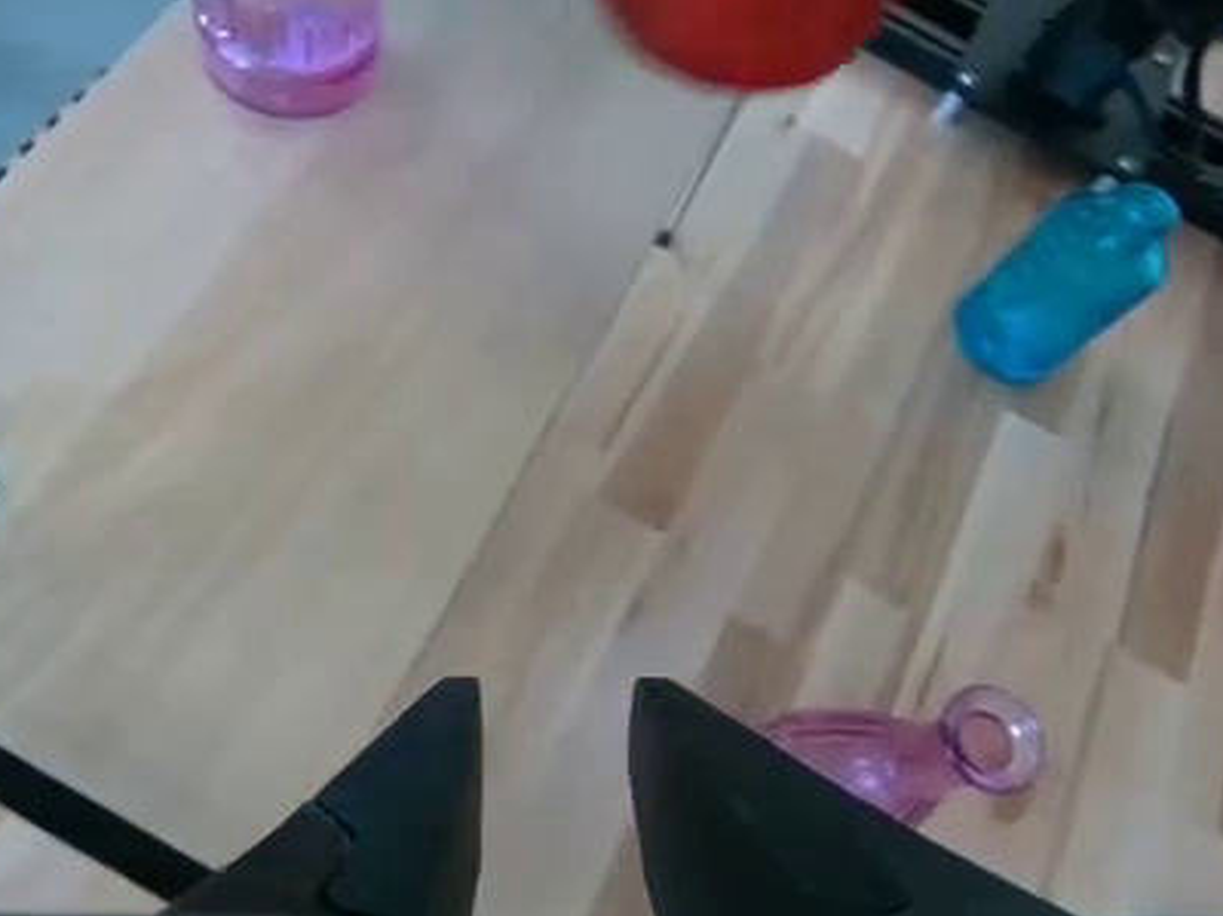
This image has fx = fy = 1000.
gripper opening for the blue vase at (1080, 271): 62 mm
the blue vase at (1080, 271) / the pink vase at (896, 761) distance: 296 mm
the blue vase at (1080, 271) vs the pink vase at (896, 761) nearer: the pink vase
